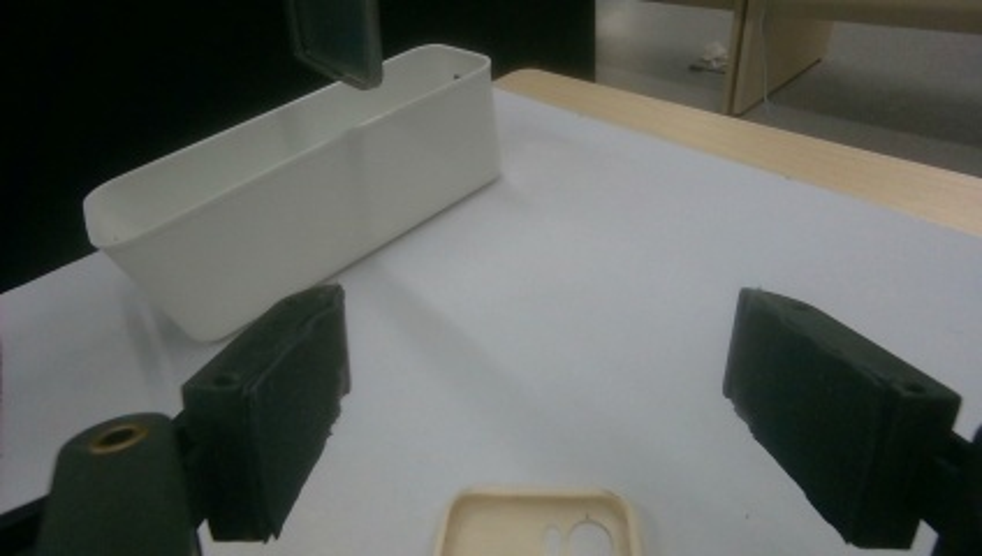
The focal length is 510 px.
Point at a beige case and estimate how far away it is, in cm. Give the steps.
Pixel: (540, 527)
Endpoints: (443, 522), (635, 522)
Size in pixels = 635 - 443 = 192 px
Actual size ≈ 8.1 cm
Distance = focal length × actual size / size in pixels = 510 × 8.1 / 192 = 21.5 cm
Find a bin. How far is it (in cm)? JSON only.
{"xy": [288, 184], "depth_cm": 30.9}
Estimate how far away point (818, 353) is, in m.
0.075
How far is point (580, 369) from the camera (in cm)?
26.9
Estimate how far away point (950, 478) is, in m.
0.061
